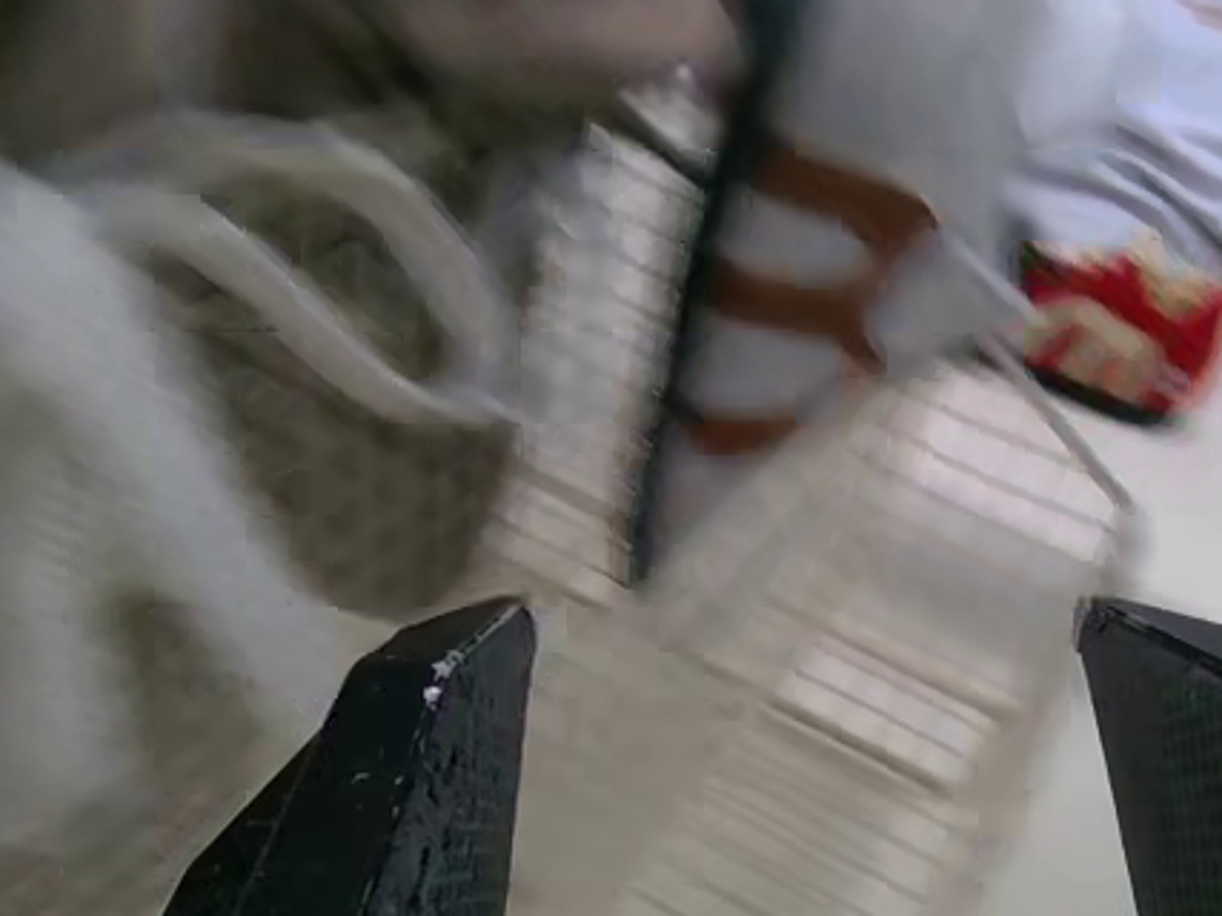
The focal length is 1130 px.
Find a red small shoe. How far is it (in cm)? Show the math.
Pixel: (1134, 330)
Opposite edges: (1082, 401), (1152, 241)
Size in the image = √((1152 − 1082)² + (401 − 241)²) = 175 px
Actual size ≈ 9.0 cm
Distance = focal length × actual size / size in the image = 1130 × 9.0 / 175 = 58.1 cm
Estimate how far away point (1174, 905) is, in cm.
8.3
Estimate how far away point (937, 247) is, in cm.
19.4
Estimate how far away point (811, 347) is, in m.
0.211
